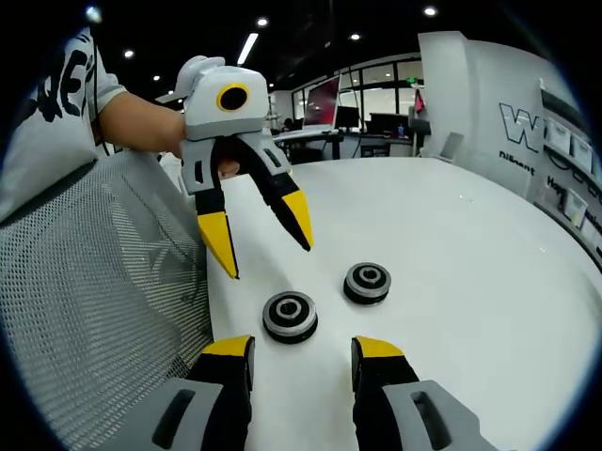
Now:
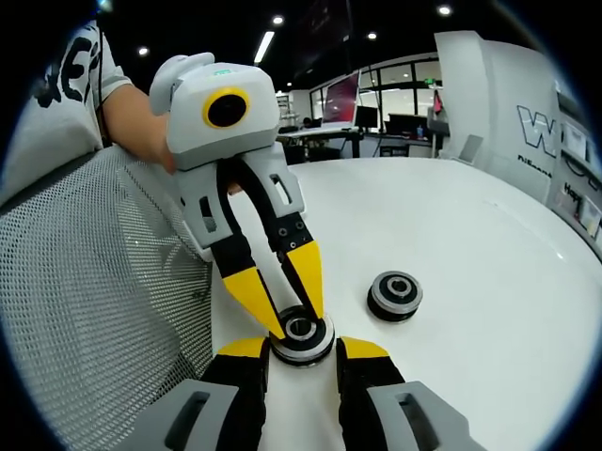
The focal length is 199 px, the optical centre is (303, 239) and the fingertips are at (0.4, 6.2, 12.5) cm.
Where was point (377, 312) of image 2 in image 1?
[352, 296]
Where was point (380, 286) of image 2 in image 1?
[353, 274]
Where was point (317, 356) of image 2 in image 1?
[301, 331]
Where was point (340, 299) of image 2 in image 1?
[321, 287]
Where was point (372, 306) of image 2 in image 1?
[347, 292]
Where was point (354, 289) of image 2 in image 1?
[332, 279]
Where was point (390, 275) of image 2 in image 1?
[363, 266]
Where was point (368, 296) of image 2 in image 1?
[344, 284]
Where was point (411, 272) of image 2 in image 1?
[383, 264]
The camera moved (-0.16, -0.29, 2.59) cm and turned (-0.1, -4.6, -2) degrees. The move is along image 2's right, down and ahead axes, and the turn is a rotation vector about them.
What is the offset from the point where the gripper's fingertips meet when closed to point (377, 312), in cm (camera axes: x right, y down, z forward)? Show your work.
Same point in image 1: (352, 296)
Lens distortion: too large to triangulate
Depth by eye ≈ 13.3 cm
Right of the camera ≈ 5.5 cm
Down from the camera ≈ 5.4 cm
From the fingertips = (right, down, depth) - fingertips = (5.5, 5.4, 13.3) - (0.4, 6.2, 12.5) = (5.1, -0.8, 0.8) cm
Would the fingertips close on that exact spot? no
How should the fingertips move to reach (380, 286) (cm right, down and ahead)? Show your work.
Same point in image 1: (353, 274)
Lens distortion: too large to triangulate
Depth by eye ≈ 14.2 cm
Right of the camera ≈ 5.9 cm
Down from the camera ≈ 3.6 cm
From the fingertips = (right, down, depth) - fingertips = (5.9, 3.6, 14.2) - (0.4, 6.2, 12.5) = (5.5, -2.6, 1.7) cm
Would the fingertips close on that exact spot? no
